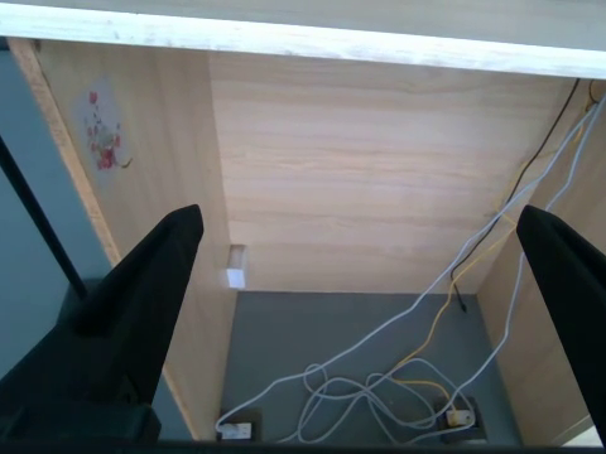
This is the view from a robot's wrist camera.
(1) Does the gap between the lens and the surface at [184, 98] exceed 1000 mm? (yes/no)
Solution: no
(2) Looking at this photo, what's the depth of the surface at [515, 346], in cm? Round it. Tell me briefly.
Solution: The surface at [515, 346] has a depth from the camera of 104 cm.
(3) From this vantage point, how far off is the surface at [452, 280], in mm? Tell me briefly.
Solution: The surface at [452, 280] appears at a camera distance of 1198 mm.
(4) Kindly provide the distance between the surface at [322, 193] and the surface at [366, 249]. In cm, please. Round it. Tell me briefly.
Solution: The 3D distance between the surface at [322, 193] and the surface at [366, 249] comes to 23 cm.
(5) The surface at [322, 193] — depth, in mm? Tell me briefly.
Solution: The z-distance from the camera to the surface at [322, 193] is 978 mm.
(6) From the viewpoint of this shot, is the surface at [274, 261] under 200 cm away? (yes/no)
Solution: yes
